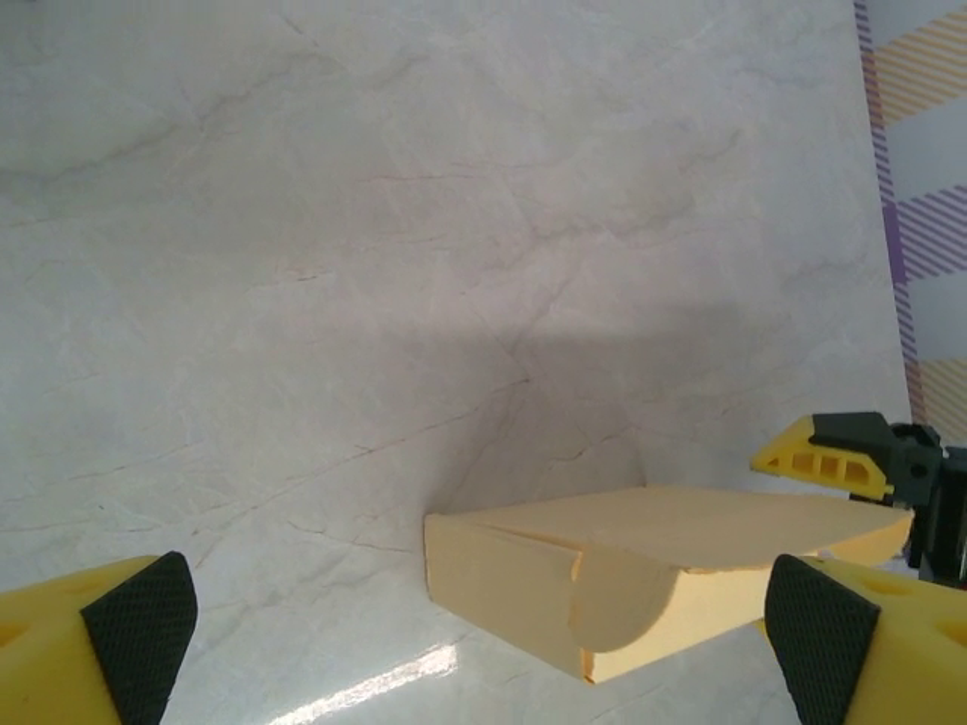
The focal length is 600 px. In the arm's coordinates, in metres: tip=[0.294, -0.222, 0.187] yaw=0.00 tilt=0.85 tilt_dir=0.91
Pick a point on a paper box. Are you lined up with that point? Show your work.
Paper box: pixel (650, 559)
Going straight down, the gripper lands at: (227, 519)
Gap right in the image ≈ 0.086 m
Gap up in the image ≈ -0.007 m
Image right, in the arm's axes = (cos(yaw), sin(yaw)) = (cos(0.00), sin(0.00)) = (1.000, 0.000)
Image up, in the arm's axes = (-sin(yaw), cos(yaw)) = (0.000, 1.000)
Move = gap right × image right + gap up × image up = 0.086 × (1.000, 0.000) + (-0.007) × (0.000, 1.000) = (0.086, -0.007) m
New position = tip + move = (0.294, -0.222) + (0.086, -0.007) = (0.380, -0.229) m
Length of the move = √(0.086² + (-0.007)²) = 0.086 m
Lined up (within 0.02 m)? 0.086 ≥ 0.02, so no
